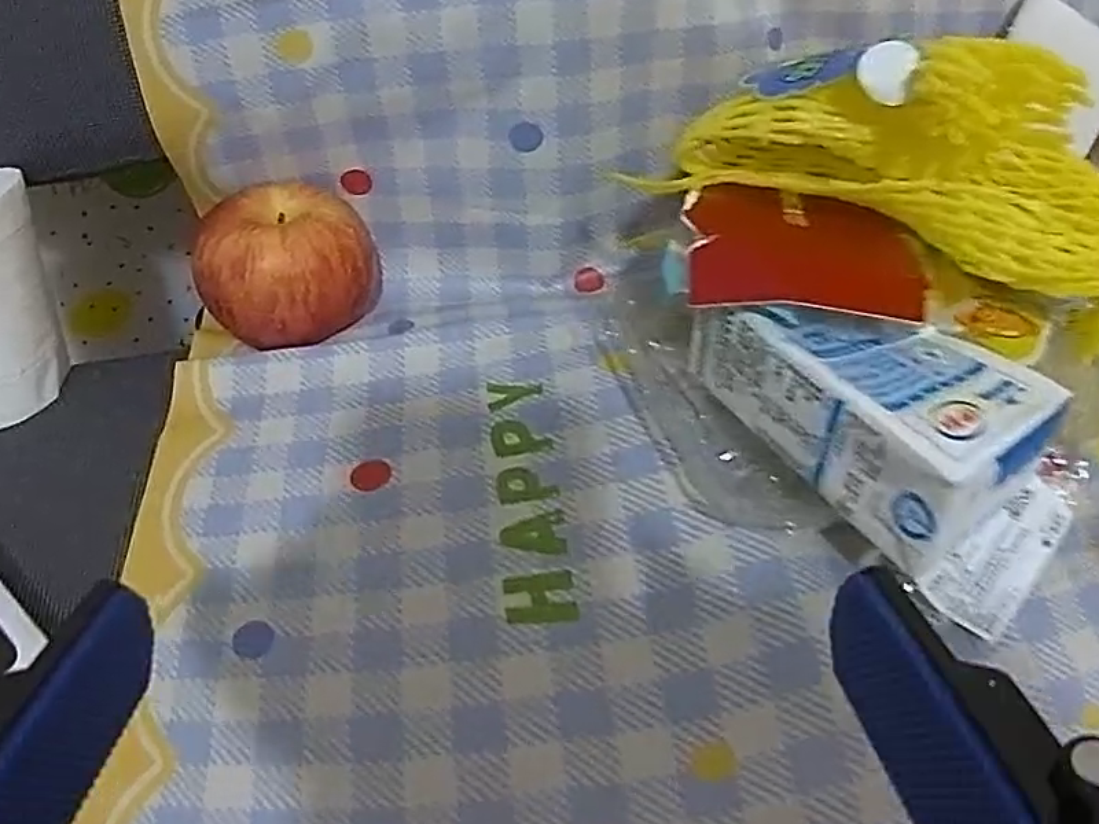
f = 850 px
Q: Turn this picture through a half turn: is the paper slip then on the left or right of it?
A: left
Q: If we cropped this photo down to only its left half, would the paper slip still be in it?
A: no
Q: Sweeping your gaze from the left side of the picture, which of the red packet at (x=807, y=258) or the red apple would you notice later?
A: the red packet
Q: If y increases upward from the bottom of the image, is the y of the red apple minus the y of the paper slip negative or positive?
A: positive
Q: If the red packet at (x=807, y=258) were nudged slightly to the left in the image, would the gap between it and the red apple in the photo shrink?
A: yes
